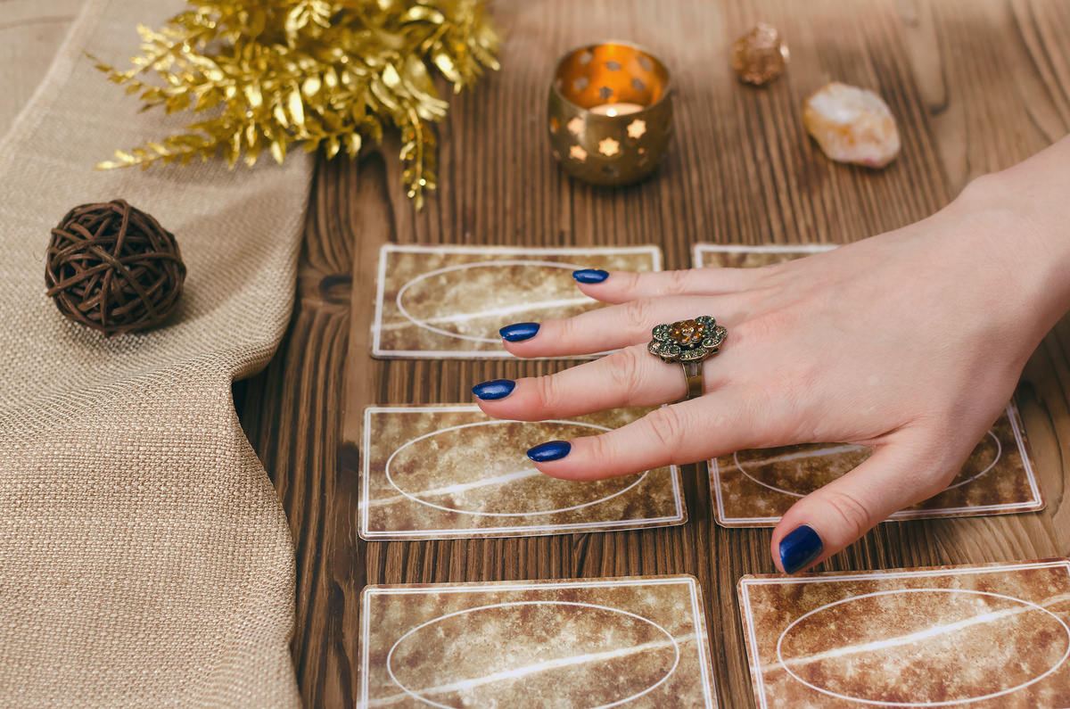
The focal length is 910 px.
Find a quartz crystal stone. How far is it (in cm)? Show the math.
Position in the image: (851, 126)
Edge pixels: (809, 97), (898, 153)
Apparent span = √((898 − 809)² + (153 − 97)²) = 105 px
Actual span ≈ 4.9 cm
Depth = focal length × actual span ÷ apparent span = 910 × 4.9 ÷ 105 = 42.5 cm
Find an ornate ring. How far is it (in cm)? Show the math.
Position in the image: (688, 347)
Edge pixels: (685, 398), (702, 315)
Apparent span = √((702 − 685)² + (398 − 315)²) = 85 px
Actual span ≈ 3.1 cm
Depth = focal length × actual span ÷ apparent span = 910 × 3.1 ÷ 85 = 33.2 cm
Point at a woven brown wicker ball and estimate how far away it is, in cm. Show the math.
Position in the image: (113, 267)
Edge pixels: (53, 237), (177, 300)
Apparent span = √((177 − 53)² + (300 − 237)²) = 139 px
Actual span ≈ 5.0 cm
Depth = focal length × actual span ÷ apparent span = 910 × 5.0 ÷ 139 = 32.7 cm
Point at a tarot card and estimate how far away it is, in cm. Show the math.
Position in the image: (825, 464)
Edge pixels: (710, 486), (1033, 474)
Apparent span = √((1033 − 710)² + (486 − 474)²) = 323 px
Actual span ≈ 12.3 cm
Depth = focal length × actual span ÷ apparent span = 910 × 12.3 ÷ 323 = 34.7 cm
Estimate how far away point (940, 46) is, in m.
0.483
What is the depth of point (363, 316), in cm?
38.5
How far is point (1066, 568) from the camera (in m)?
0.331
